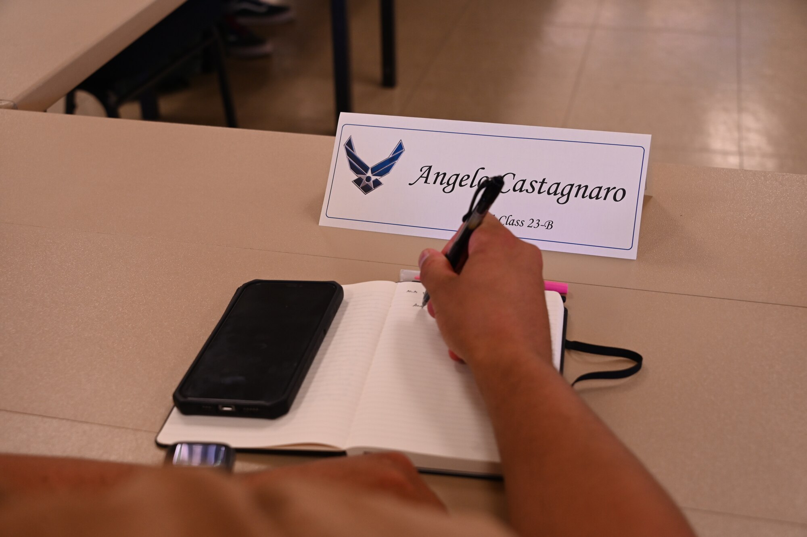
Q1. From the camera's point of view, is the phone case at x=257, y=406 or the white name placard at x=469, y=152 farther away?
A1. the white name placard

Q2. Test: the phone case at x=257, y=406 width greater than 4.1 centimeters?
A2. yep

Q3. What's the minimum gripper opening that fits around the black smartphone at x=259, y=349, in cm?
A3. 7.9 centimeters

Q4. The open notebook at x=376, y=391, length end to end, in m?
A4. 0.296 meters

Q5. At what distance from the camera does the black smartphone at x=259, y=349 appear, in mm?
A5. 765 millimeters

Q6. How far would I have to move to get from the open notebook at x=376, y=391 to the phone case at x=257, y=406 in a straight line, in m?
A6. 0.087 meters

